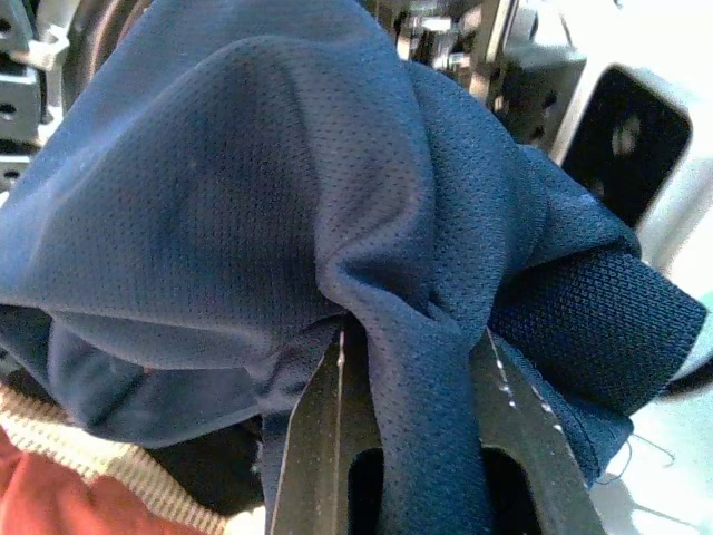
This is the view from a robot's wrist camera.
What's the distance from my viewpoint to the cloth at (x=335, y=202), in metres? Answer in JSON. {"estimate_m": 0.082}
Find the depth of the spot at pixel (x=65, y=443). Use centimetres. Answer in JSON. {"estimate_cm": 27.8}
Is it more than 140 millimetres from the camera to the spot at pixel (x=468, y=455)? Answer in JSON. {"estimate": false}
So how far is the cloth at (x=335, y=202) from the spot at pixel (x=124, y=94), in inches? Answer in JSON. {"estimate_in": 2.5}
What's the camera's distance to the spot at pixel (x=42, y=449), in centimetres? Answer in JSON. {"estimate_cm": 26.9}
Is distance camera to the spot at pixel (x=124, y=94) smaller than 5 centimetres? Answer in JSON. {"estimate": false}
